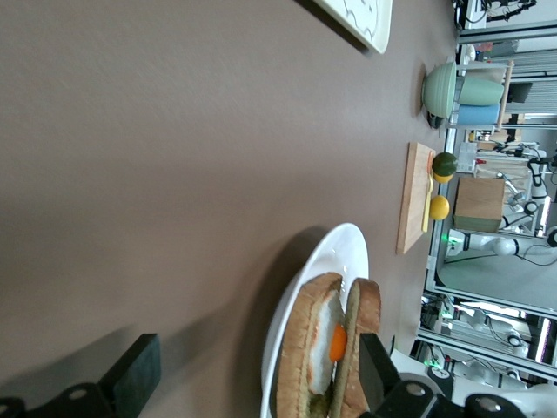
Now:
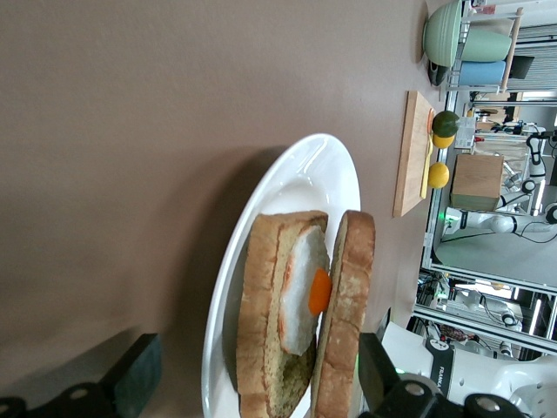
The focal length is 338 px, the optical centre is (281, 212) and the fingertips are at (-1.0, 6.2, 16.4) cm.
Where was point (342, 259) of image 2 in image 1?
[356, 322]
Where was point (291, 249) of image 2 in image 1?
[318, 314]
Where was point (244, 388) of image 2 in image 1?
out of view
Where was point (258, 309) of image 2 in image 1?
[294, 363]
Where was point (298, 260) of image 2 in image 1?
[322, 323]
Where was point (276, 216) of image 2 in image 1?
[307, 292]
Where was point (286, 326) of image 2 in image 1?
[313, 374]
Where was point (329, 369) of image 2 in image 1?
[347, 409]
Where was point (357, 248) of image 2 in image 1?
[367, 315]
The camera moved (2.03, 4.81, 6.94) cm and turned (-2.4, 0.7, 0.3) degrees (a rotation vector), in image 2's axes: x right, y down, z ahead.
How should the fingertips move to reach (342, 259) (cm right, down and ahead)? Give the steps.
Same point in image 1: (356, 322)
Lens distortion: small
With the camera's turn undone = (356, 322) rotated by (2.4, -0.7, -0.3) degrees = (351, 306)
Disparity in y = 306 - 259 = 47 px
Pixels from centre = 306 - 212 = 94 px
Depth = (focal length · move down - pixels from centre · move ahead) / disparity = (338 · 4.81 - 94 · 6.94) / 47 = (1625.78 - 652.36) / 47 = 973.42 / 47 = 20.7 cm
Right of the camera = (x - centre x) · depth / focal length = (342 - 281) · 20.7 / 338 = 3.7 cm
Down from the camera = (y - centre y) · depth / focal length = (259 - 212) · 20.7 / 338 = 2.9 cm
From the fingertips = (right, down, depth) - fingertips = (3.7, 2.9, 20.7) - (-1.0, 6.2, 16.4) = (4.7, -3.3, 4.3) cm
Would the fingertips close on that exact spot? no
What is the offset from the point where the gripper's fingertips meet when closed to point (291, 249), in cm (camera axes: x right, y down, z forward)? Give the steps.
Same point in image 1: (318, 314)
Lens distortion: small
With the camera's turn undone = (318, 314) rotated by (2.4, -0.7, -0.3) degrees = (314, 298)
Disparity in y = 298 - 249 = 49 px
Pixels from centre = 298 - 212 = 86 px
Depth = (focal length · move down - pixels from centre · move ahead) / disparity = (338 · 4.81 - 86 · 6.94) / 49 = (1625.78 - 596.84) / 49 = 1028.94 / 49 = 21.0 cm
Right of the camera = (x - centre x) · depth / focal length = (291 - 281) · 21.0 / 338 = 0.6 cm
Down from the camera = (y - centre y) · depth / focal length = (249 - 212) · 21.0 / 338 = 2.3 cm
From the fingertips = (right, down, depth) - fingertips = (0.6, 2.3, 21.0) - (-1.0, 6.2, 16.4) = (1.6, -3.9, 4.6) cm
Would the fingertips close on that exact spot? no
